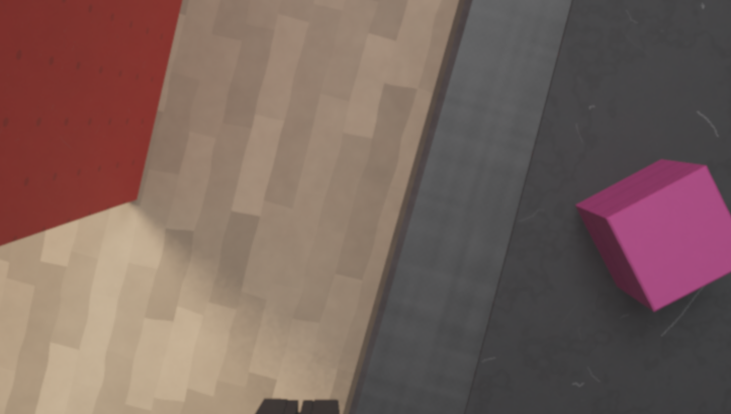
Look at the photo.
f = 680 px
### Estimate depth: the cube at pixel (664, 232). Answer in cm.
18.0 cm

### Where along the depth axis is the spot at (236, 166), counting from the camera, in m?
0.892 m

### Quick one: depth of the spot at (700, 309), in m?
0.212 m

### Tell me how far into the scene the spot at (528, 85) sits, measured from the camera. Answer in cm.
20.5 cm

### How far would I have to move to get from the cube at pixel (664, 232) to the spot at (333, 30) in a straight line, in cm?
73.6 cm

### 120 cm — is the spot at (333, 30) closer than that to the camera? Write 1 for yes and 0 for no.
1

